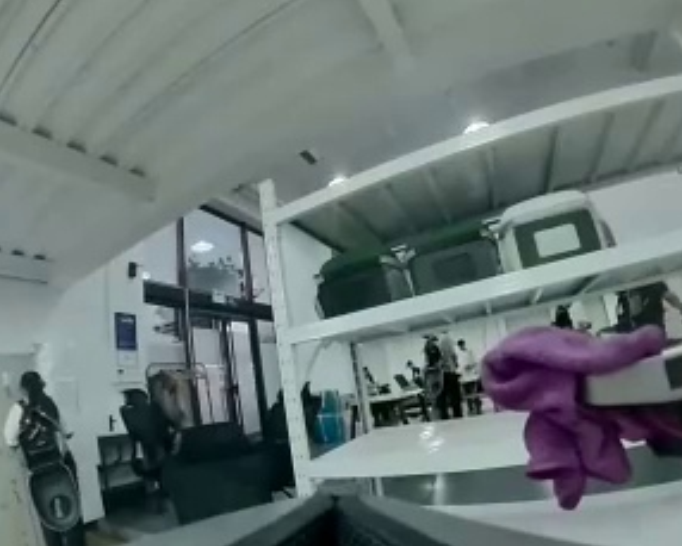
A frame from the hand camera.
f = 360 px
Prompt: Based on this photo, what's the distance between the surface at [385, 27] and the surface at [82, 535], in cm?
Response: 380.4 centimeters

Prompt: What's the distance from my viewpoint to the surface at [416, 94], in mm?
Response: Maybe 1863 millimeters.

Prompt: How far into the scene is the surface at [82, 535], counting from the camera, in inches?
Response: About 75.7 inches.

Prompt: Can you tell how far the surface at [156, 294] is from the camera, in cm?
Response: Close to 464.9 centimeters.

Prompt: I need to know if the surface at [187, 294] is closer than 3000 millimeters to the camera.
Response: No.

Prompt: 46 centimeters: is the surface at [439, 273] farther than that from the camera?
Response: Yes.

